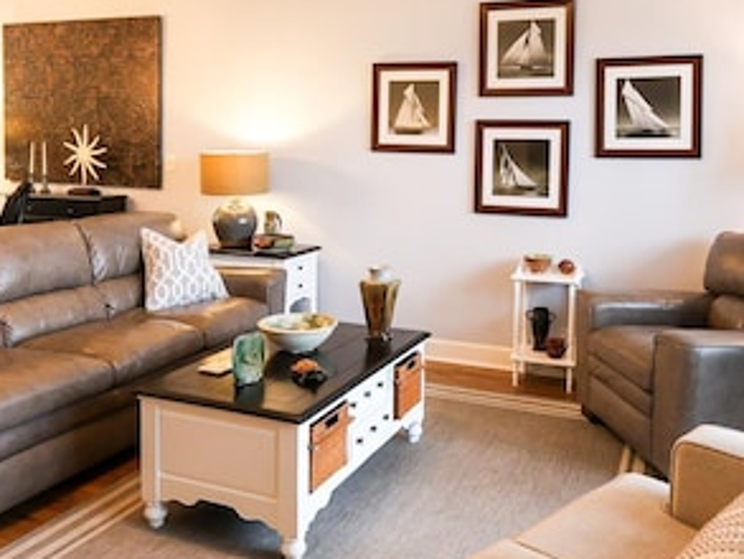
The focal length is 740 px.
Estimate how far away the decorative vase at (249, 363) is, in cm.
251.2
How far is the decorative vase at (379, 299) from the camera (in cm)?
301.4
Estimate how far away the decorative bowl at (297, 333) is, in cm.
285.5
